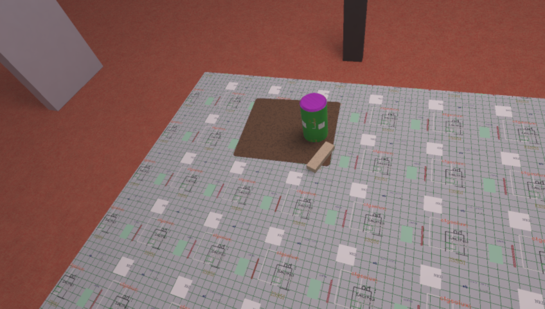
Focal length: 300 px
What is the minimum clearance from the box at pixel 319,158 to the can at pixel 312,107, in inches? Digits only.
0.6
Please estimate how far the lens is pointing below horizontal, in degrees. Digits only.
51
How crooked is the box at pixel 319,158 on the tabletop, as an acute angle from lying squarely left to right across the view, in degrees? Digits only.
52
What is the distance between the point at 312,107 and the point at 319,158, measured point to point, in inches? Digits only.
5.1
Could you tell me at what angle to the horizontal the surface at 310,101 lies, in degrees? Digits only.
0
